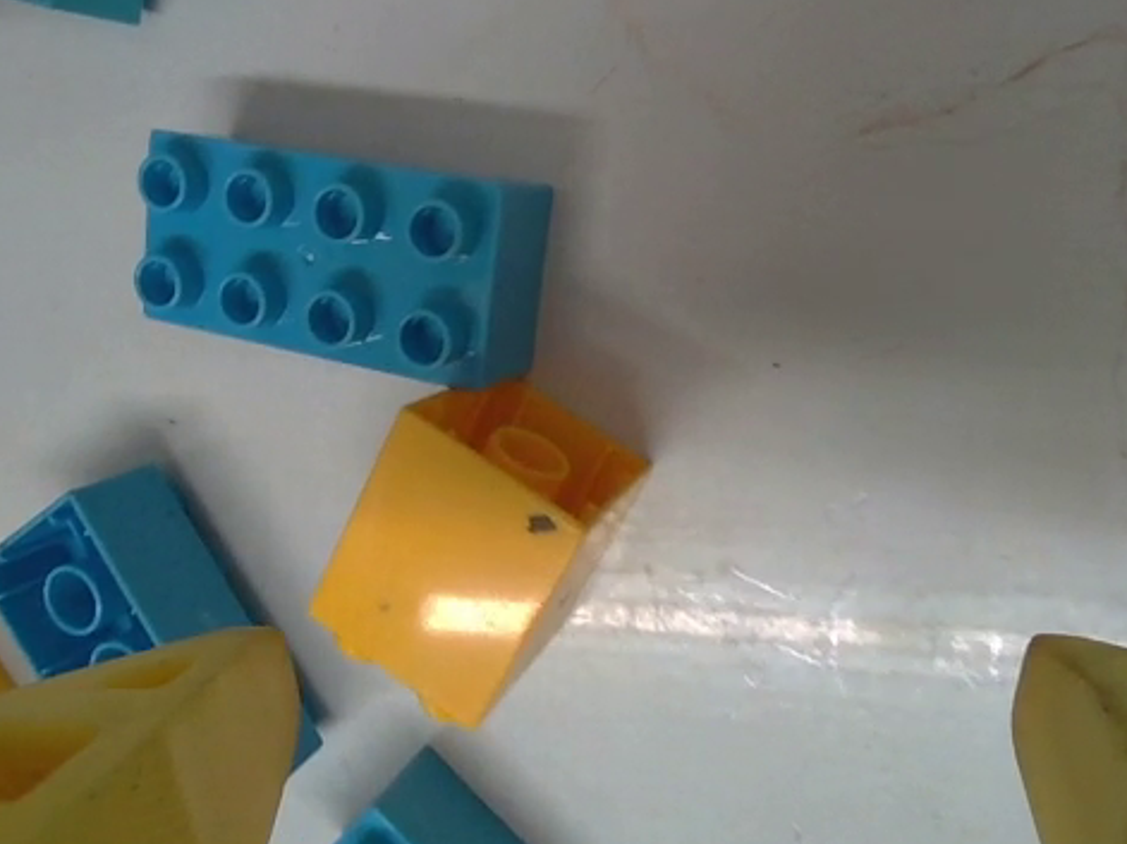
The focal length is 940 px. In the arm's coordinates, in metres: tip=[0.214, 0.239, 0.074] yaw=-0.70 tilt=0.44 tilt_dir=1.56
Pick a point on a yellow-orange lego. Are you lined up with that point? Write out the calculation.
Yellow-orange lego: at (491, 505)
Going straight down, the gripper lands at: (762, 507)
Error right in the image ≈ -0.032 m
Error up in the image ≈ 0.007 m
Image right, in the arm's axes = (cos(yaw), sin(yaw)) = (cos(-0.70), sin(-0.70)) = (0.765, -0.644)
Image up, in the arm's axes = (-sin(yaw), cos(yaw)) = (0.644, 0.765)
Move = error right × image right + error up × image up = -0.032 × (0.765, -0.644) + 0.007 × (0.644, 0.765) = (-0.020, 0.026) m
New position = tip + move = (0.214, 0.239) + (-0.020, 0.026) = (0.194, 0.265) m
Distance to move = √((-0.020)² + 0.026²) = 0.033 m
Lined up (within 0.02 m)? 0.033 ≥ 0.02, so no
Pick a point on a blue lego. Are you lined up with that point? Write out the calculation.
Blue lego: at (374, 266)
Going straight down, the gripper lands at: (762, 507)
Error right in the image ≈ -0.057 m
Error up in the image ≈ 0.038 m
Image right, in the arm's axes = (cos(yaw), sin(yaw)) = (cos(-0.70), sin(-0.70)) = (0.765, -0.644)
Image up, in the arm's axes = (-sin(yaw), cos(yaw)) = (0.644, 0.765)
Move = error right × image right + error up × image up = -0.057 × (0.765, -0.644) + 0.038 × (0.644, 0.765) = (-0.019, 0.066) m
New position = tip + move = (0.214, 0.239) + (-0.019, 0.066) = (0.195, 0.305) m
Distance to move = √((-0.019)² + 0.066²) = 0.069 m
Lined up (within 0.02 m)? 0.069 ≥ 0.02, so no
